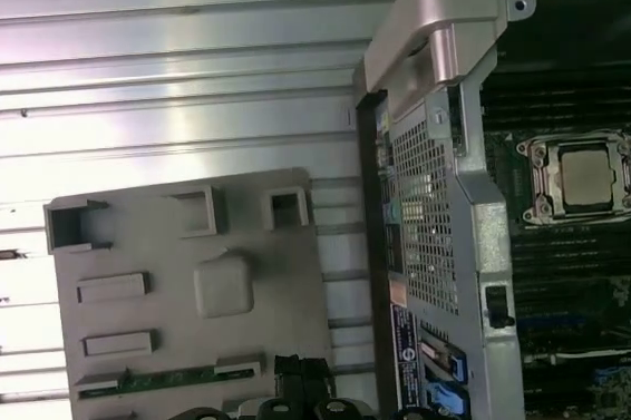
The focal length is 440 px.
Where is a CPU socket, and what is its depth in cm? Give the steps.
Position in the image: (580, 171)
Edge pixels: (572, 135), (580, 221)
Size in the image = √((580 - 572)² + (221 - 135)²) = 86 px
Real size ≈ 7.0 cm
Distance from the camera = focal length × real size / size in the image = 440 × 7.0 / 86 = 35.8 cm
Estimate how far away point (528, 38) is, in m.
0.302
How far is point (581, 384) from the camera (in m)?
0.355
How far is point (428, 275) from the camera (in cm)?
27.0
